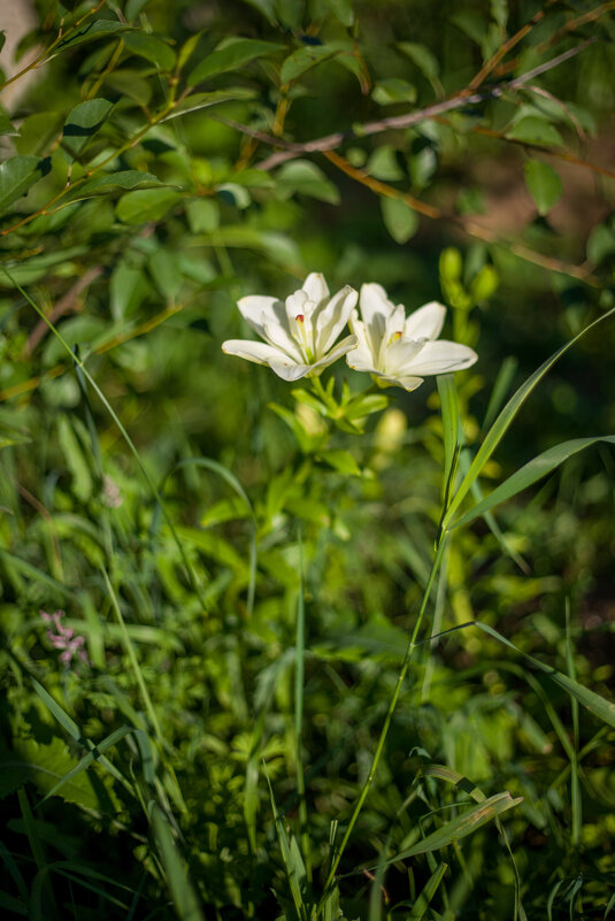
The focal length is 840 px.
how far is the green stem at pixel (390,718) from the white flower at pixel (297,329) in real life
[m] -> 0.337 m
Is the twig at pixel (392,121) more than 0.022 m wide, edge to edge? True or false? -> false
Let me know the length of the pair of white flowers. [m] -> 0.219 m
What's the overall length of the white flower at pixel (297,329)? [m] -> 0.123 m
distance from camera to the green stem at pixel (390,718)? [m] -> 0.659 m
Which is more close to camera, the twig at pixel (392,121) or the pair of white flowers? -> the pair of white flowers
